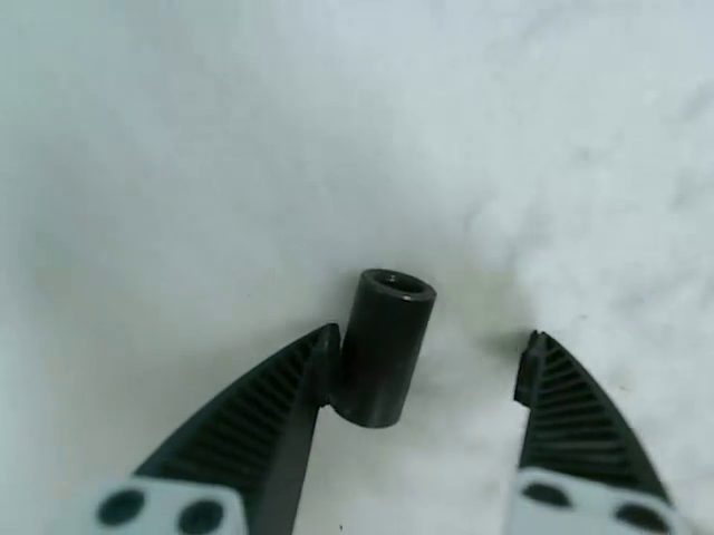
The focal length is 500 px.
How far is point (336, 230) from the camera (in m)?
0.143
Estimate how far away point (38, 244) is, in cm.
15.2
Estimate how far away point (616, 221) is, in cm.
13.6
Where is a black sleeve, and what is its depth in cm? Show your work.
Position in the image: (385, 349)
Edge pixels: (357, 424), (402, 273)
Size in pixels = sqrt((402 - 357)^2 + (424 - 273)^2) = 158 px
Physical size: about 4.2 cm
Distance = focal length * physical size / size in pixels = 500 * 4.2 / 158 = 13.3 cm
